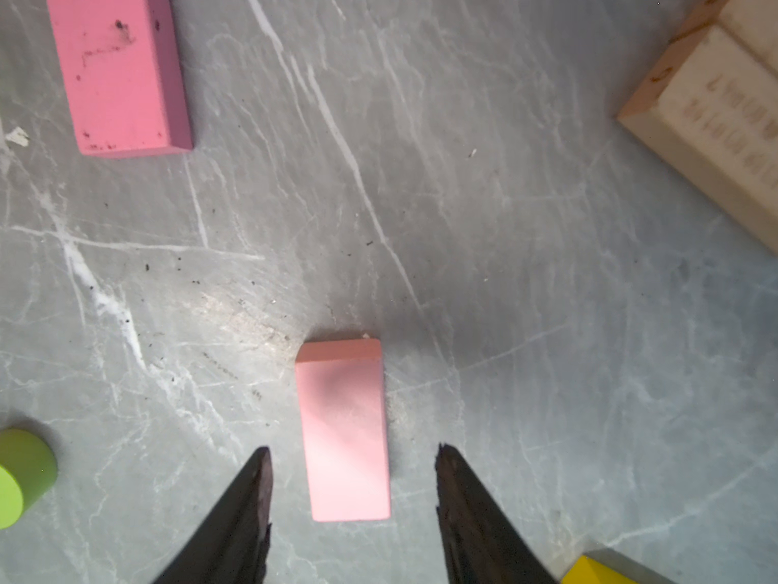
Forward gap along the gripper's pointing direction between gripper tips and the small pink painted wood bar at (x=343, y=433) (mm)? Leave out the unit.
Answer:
20
